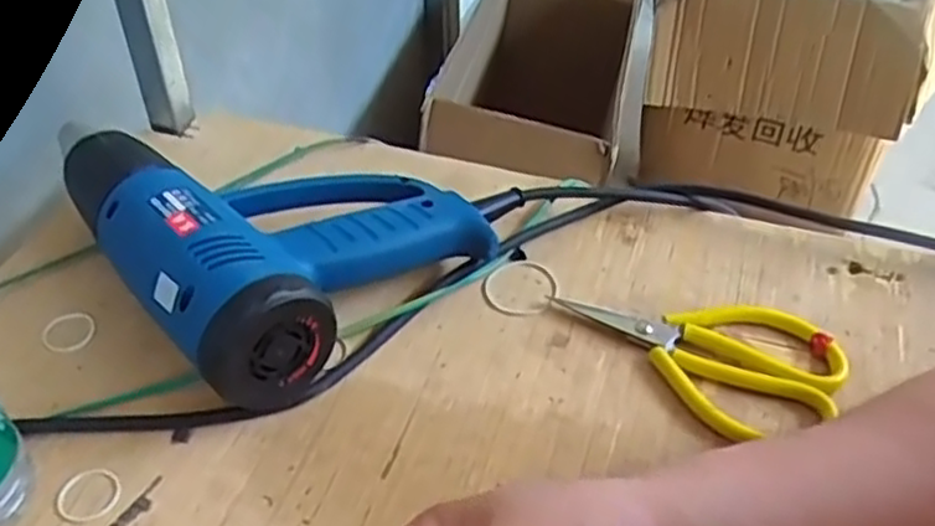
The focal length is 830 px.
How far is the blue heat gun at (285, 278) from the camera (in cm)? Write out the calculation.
Endpoints: (62, 132), (521, 203)
Physical span ≈ 28.8 cm
Span in pixels = √((521 − 62)² + (203 − 132)²) = 464 px
Depth = focal length × physical span / span in pixels = 830 × 28.8 / 464 = 51.5 cm
